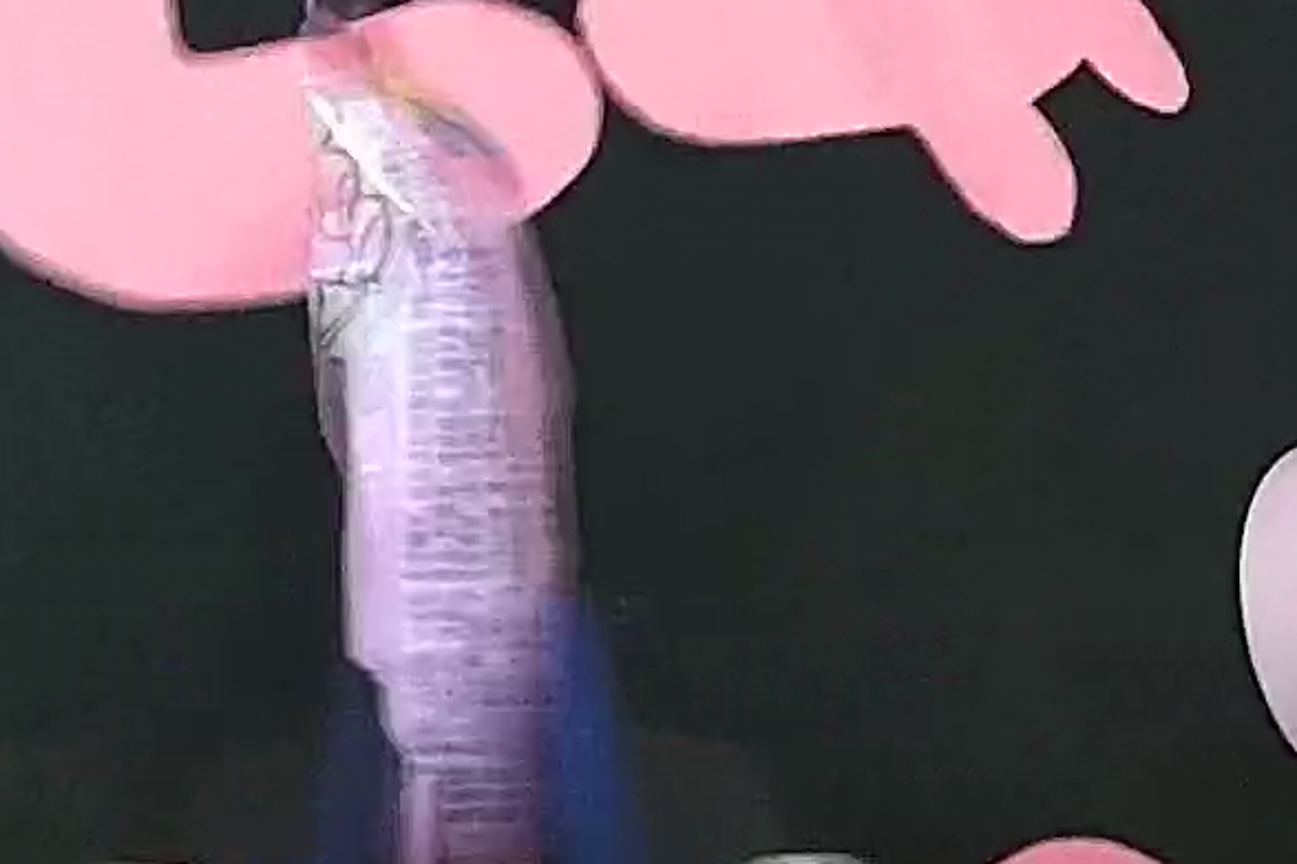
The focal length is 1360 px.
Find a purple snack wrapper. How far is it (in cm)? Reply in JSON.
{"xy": [440, 374], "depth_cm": 11.8}
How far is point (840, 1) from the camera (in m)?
0.18
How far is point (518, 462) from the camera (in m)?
0.12
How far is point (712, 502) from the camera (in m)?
0.14
